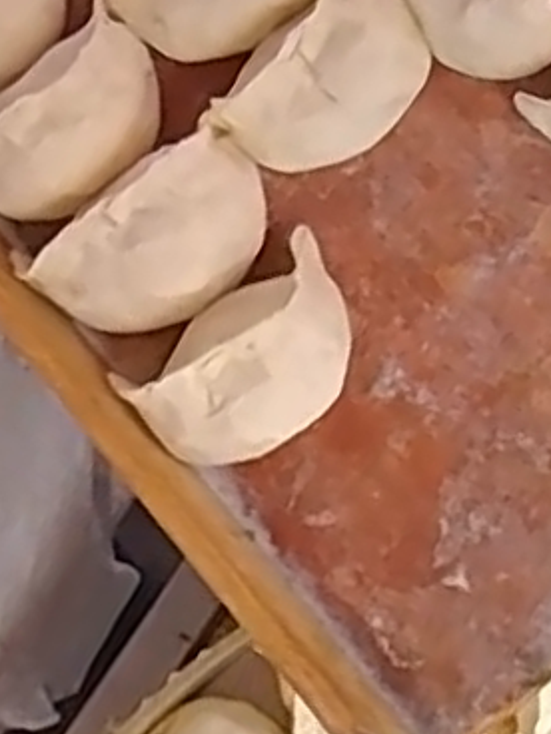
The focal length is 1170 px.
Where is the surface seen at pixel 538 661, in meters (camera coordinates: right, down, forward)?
(0.097, 0.107, 0.436)

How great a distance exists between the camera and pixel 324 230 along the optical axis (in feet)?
1.489

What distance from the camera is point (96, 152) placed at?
0.439 meters

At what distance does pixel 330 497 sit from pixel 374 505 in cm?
1.7

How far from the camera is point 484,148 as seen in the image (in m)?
0.439

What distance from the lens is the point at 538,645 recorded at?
1.427ft

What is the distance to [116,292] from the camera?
1.428ft

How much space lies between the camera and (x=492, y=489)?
0.439 m

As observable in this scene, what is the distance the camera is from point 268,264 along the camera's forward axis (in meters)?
0.457

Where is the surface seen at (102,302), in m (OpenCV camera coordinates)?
(-0.063, -0.025, 0.441)

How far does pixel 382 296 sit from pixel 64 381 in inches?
4.74

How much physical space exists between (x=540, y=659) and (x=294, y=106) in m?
0.221

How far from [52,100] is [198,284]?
84mm

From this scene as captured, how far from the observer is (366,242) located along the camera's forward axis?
449 mm

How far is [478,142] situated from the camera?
0.439 m

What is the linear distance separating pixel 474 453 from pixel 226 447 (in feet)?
0.301

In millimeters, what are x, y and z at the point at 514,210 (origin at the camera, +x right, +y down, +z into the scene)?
(91, -60, 436)
